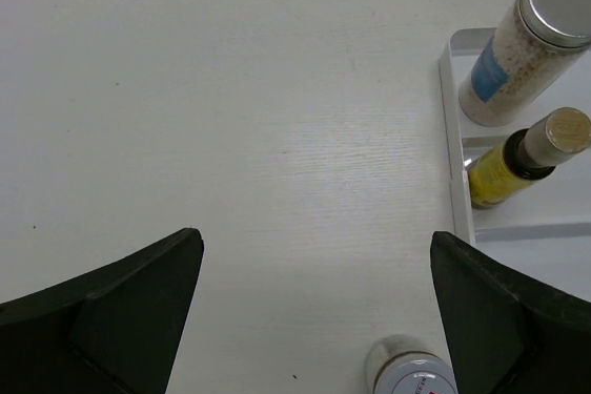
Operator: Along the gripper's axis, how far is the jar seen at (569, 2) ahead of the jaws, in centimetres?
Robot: Roughly 16.7 centimetres.
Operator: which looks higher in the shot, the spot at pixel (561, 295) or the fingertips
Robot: The fingertips are higher in the shot.
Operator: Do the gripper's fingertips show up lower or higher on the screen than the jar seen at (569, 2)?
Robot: The gripper's fingertips are lower in the picture.
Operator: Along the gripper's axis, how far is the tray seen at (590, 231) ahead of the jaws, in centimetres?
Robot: Roughly 12.7 centimetres.
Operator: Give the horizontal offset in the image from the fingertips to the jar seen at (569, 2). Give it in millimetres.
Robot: Around 151 millimetres right.
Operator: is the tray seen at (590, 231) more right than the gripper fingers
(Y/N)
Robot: Y
